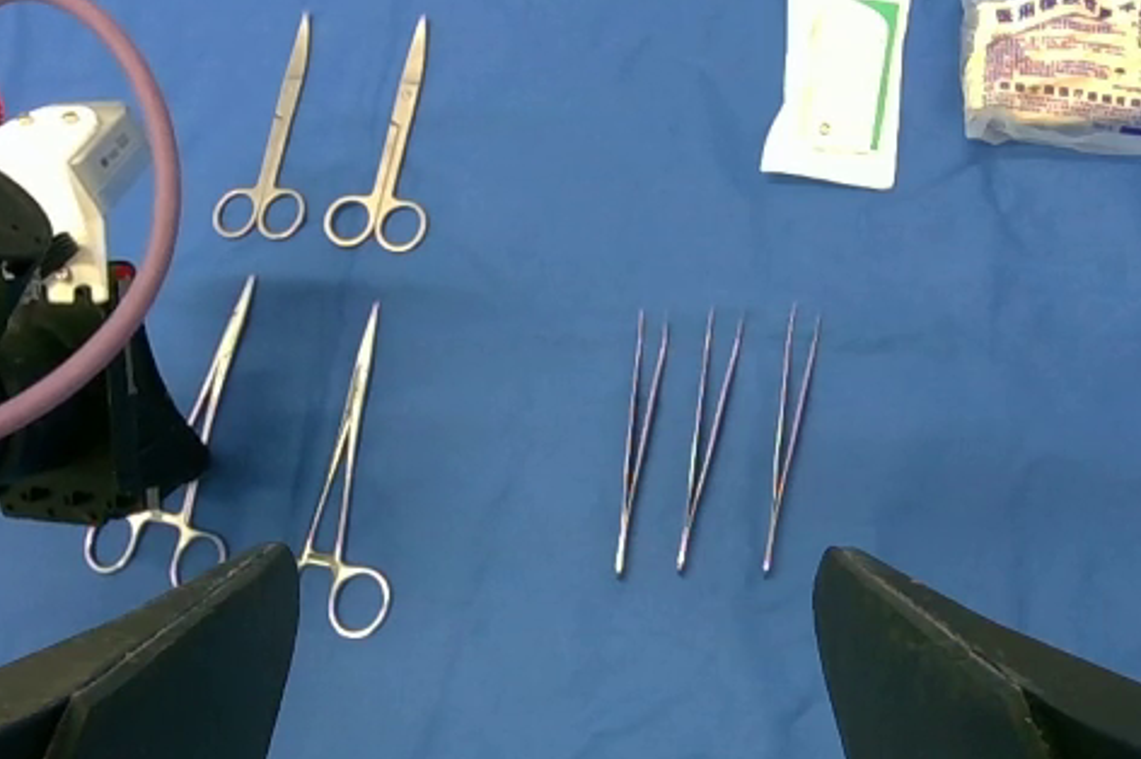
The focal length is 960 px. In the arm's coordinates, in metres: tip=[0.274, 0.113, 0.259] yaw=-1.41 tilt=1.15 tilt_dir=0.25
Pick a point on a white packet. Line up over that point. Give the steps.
White packet: at (847, 1)
Spot straight below the gripper: (677, 645)
Error right in the picture ≈ 0.094 m
Error up in the picture ≈ 0.304 m
Picture right, in the arm's axes = (cos(yaw), sin(yaw)) = (cos(-1.41), sin(-1.41)) = (0.160, -0.987)
Picture up, in the arm's axes = (-sin(yaw), cos(yaw)) = (0.987, 0.160)
Move = error right × picture right + error up × picture up = 0.094 × (0.160, -0.987) + 0.304 × (0.987, 0.160) = (0.315, -0.044) m
New position = tip + move = (0.274, 0.113) + (0.315, -0.044) = (0.589, 0.069) m
Length of the move = √(0.315² + (-0.044)²) = 0.318 m
Lined up to begin with (within 0.02 m)? 0.318 ≥ 0.02, so no
